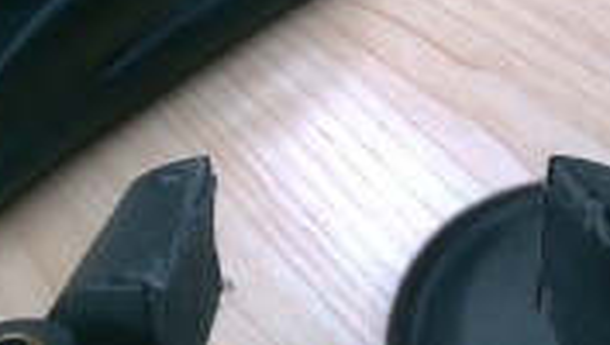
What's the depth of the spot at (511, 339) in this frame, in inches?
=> 6.7 inches
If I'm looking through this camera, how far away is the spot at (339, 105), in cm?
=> 23.4 centimeters
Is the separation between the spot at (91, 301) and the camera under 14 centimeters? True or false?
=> true
